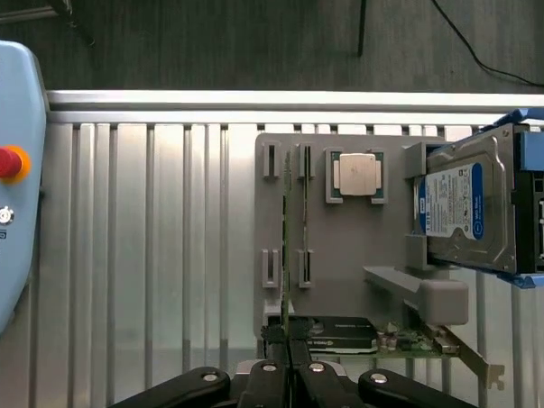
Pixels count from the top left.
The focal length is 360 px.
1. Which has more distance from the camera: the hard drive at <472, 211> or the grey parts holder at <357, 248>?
grey parts holder
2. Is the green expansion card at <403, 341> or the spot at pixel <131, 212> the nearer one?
green expansion card at <403, 341>
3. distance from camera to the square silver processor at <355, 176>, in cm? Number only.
36.7
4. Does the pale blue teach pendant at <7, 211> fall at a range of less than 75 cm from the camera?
yes
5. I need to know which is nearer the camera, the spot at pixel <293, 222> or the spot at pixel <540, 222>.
spot at pixel <540, 222>
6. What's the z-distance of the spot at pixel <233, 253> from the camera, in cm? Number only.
37.6
